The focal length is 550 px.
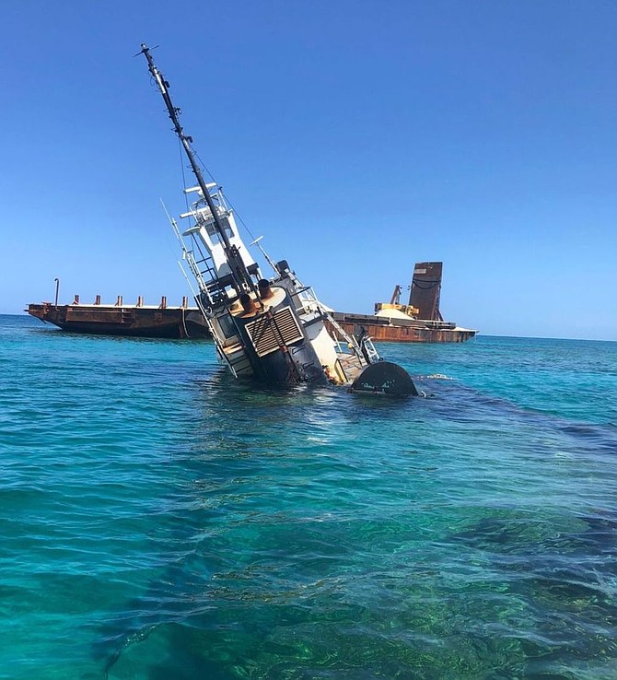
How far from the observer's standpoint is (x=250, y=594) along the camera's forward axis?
534 centimetres

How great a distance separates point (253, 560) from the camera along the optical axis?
6188mm

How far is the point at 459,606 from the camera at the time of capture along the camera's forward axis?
517cm

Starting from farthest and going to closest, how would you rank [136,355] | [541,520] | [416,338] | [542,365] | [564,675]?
[416,338]
[542,365]
[136,355]
[541,520]
[564,675]

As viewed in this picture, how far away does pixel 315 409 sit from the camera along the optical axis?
17.0 m

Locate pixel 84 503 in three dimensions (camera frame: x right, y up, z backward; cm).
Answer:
(-315, -229, -771)

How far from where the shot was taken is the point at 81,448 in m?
11.1

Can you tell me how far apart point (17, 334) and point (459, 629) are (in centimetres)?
6467

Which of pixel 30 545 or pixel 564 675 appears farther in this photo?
pixel 30 545

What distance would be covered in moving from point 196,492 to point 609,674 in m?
5.99

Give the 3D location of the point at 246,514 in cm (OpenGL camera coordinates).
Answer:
(-87, -243, -767)

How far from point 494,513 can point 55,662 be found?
588cm

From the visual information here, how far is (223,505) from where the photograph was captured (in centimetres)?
802

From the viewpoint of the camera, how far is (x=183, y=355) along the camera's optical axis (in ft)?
139

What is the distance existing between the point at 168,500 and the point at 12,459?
366 centimetres

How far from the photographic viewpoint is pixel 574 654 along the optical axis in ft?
14.6

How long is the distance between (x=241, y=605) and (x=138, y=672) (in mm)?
1145

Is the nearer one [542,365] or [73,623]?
[73,623]

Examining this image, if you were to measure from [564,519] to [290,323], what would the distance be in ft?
45.6

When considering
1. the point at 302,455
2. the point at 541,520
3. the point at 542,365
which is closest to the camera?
the point at 541,520

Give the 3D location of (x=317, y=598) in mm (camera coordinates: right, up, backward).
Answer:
(84, -2471, -5258)

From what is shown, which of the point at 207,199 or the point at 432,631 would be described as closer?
the point at 432,631

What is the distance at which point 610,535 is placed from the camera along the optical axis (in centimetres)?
714
